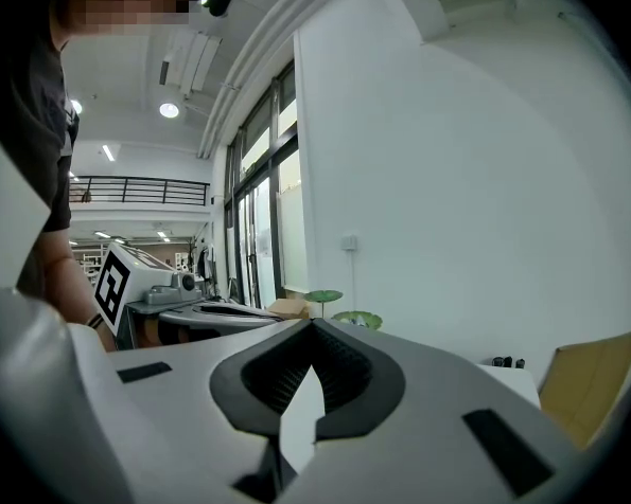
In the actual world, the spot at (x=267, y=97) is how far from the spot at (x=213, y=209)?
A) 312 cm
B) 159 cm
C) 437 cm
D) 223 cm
A) 312 cm

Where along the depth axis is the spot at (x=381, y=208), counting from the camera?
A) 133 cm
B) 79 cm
B) 79 cm

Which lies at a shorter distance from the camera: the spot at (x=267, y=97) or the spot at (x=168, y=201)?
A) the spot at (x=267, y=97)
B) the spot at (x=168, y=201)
A) the spot at (x=267, y=97)

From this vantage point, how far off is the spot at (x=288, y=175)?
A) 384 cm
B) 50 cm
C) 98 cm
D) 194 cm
D) 194 cm

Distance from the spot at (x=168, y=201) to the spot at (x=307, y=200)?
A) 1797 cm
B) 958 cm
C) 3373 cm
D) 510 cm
D) 510 cm

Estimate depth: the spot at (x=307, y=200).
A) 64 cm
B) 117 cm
B) 117 cm

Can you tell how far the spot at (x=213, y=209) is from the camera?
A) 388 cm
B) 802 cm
A) 388 cm

